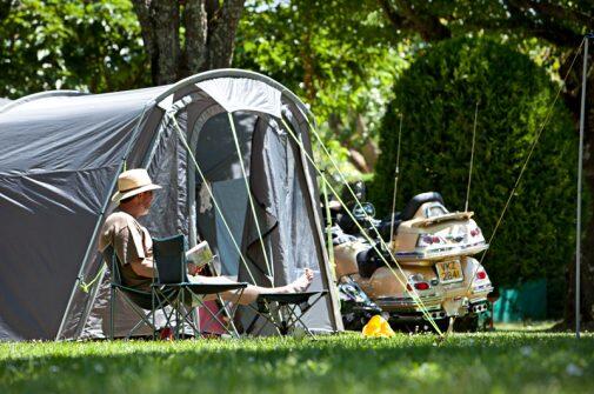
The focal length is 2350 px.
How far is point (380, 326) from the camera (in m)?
17.703
